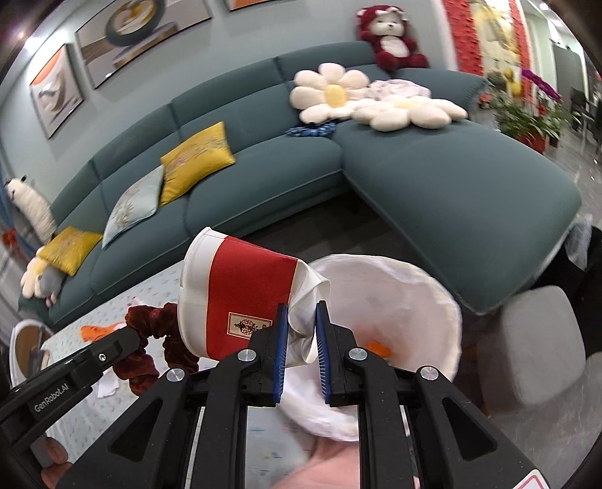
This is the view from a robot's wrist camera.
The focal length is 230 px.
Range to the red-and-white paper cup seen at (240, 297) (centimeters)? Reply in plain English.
Estimated at 13 centimetres.
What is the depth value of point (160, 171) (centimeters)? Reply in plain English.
108 centimetres from the camera.
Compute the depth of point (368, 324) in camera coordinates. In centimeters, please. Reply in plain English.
Estimated at 42 centimetres.
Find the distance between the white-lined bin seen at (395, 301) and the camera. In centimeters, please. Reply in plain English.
It's about 35 centimetres away.
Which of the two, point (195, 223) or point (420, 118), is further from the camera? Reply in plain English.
The more distant is point (195, 223).
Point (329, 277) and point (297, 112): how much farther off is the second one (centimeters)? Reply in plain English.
Depth difference is 81 centimetres.
